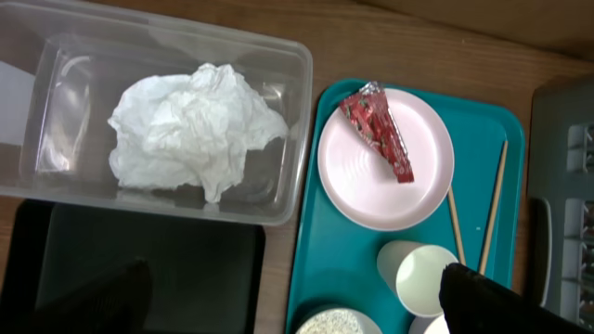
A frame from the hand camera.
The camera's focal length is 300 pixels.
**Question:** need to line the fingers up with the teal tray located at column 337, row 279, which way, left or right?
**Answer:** Looks like right.

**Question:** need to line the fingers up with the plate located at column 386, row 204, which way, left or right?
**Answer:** Looks like right.

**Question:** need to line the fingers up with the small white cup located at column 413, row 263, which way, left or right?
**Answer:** Looks like right.

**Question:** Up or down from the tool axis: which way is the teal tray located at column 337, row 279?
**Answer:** The gripper should go down.

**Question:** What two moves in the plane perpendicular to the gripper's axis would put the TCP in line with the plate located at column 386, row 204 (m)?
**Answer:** It's 0.119 m right and 0.150 m down in the gripper's frame.

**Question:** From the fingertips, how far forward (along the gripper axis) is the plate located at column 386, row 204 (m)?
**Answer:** The plate located at column 386, row 204: 0.271 m.

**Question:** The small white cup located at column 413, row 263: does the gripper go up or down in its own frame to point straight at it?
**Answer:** It's down in the gripper's frame.

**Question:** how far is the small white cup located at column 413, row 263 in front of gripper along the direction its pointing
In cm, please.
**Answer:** 17.5 cm ahead.

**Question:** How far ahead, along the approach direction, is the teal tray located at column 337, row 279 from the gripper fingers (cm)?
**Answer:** 22.1 cm in the pointing direction.

